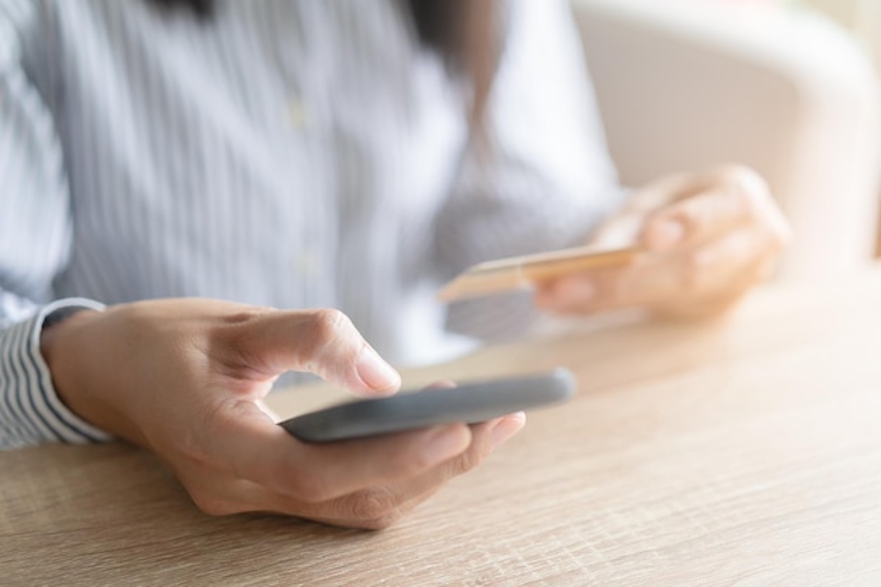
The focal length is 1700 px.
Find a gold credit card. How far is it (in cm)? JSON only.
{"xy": [531, 270], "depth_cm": 63.0}
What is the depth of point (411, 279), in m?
0.889
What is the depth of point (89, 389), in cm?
56.4
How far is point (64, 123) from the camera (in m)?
0.744
